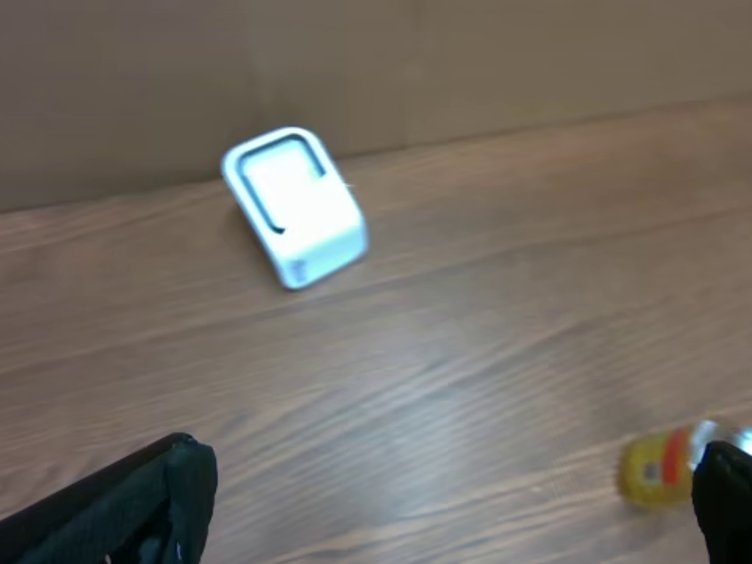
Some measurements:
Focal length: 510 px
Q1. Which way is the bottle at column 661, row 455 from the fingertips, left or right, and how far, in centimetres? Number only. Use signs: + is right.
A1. +16.8

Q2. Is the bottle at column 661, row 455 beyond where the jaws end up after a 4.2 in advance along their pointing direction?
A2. yes

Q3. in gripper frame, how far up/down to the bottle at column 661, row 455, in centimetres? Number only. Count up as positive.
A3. -22.8

